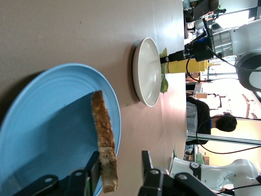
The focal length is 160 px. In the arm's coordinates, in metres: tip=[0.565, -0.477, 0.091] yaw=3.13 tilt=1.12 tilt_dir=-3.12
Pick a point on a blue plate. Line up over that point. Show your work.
Blue plate: at (49, 122)
Spot straight below the gripper: (58, 146)
Offset right in the image ≈ -0.010 m
Offset up in the image ≈ 0.034 m
Image right, in the arm's axes = (cos(yaw), sin(yaw)) = (cos(3.13), sin(3.13)) = (-1.000, 0.012)
Image up, in the arm's axes = (-sin(yaw), cos(yaw)) = (-0.012, -1.000)
Move = offset right · image right + offset up · image up = -0.010 · (-1.000, 0.012) + 0.034 · (-0.012, -1.000) = (0.010, -0.034) m
Target = tip + move = (0.565, -0.477) + (0.010, -0.034) = (0.575, -0.511) m
Distance to move = √(0.010² + (-0.034)²) = 0.035 m
Already lined up (within 0.02 m)? 0.035 ≥ 0.02, so no
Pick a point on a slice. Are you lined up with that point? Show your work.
Slice: at (104, 142)
Spot straight below the gripper: (58, 146)
Offset right in the image ≈ -0.012 m, after correcting for the viewing angle (in raw pixels, the point is right of the landing spot)
Offset up in the image ≈ 0.020 m
Image right, in the arm's axes = (cos(yaw), sin(yaw)) = (cos(3.13), sin(3.13)) = (-1.000, 0.012)
Image up, in the arm's axes = (-sin(yaw), cos(yaw)) = (-0.012, -1.000)
Move = offset right · image right + offset up · image up = -0.012 · (-1.000, 0.012) + 0.020 · (-0.012, -1.000) = (0.012, -0.020) m
Target = tip + move = (0.565, -0.477) + (0.012, -0.020) = (0.577, -0.497) m
Distance to move = √(0.012² + (-0.020)²) = 0.023 m
Lined up (within 0.02 m)? 0.023 ≥ 0.02, so no
